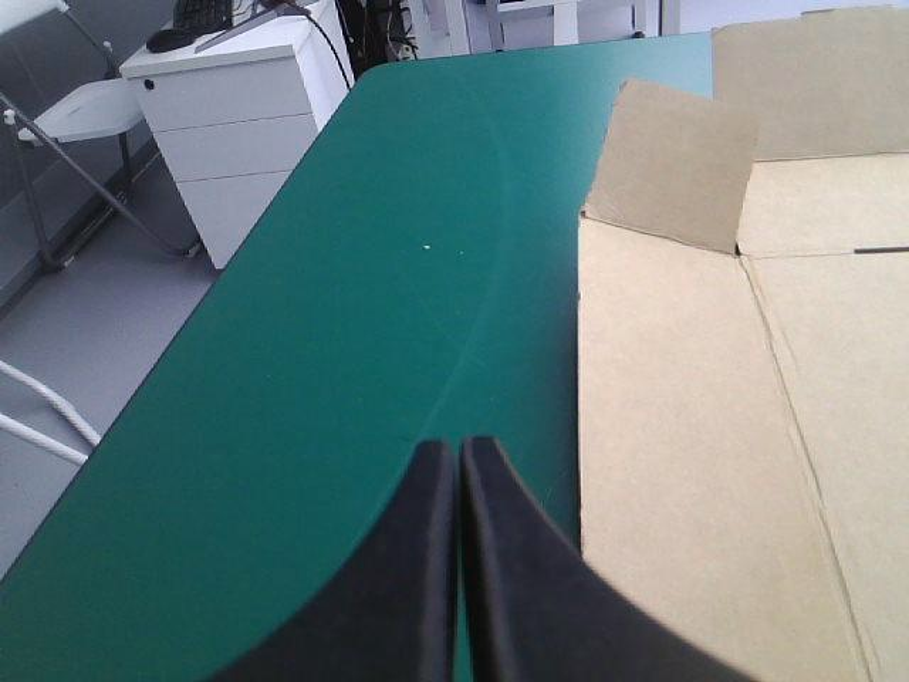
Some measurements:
For the fingertips to be even with the box at [743, 313], the arm must advance 251 mm.
Measured sideways from the fingers, the position of the box at [743, 313] is 159 mm right.
